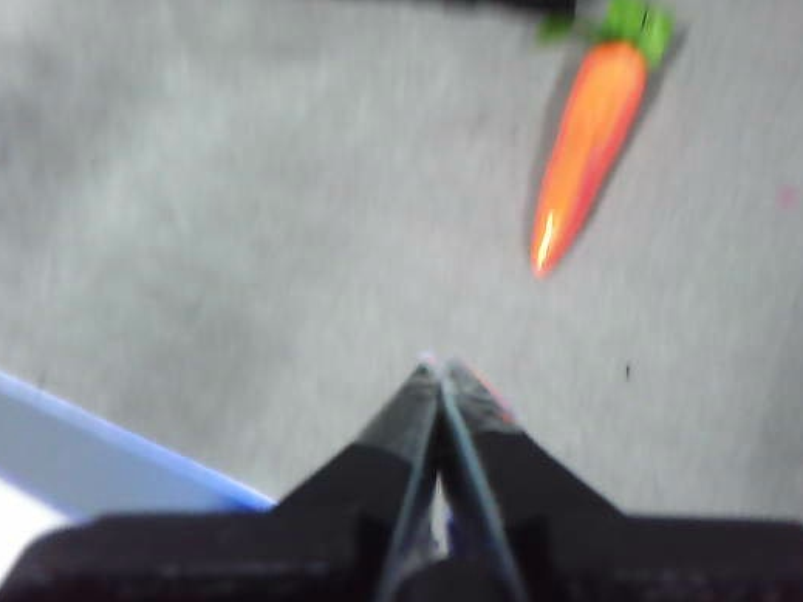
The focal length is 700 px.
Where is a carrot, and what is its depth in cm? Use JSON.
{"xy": [633, 36], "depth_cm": 41.4}
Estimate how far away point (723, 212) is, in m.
0.39
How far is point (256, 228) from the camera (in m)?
0.44
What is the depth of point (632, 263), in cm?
38.3
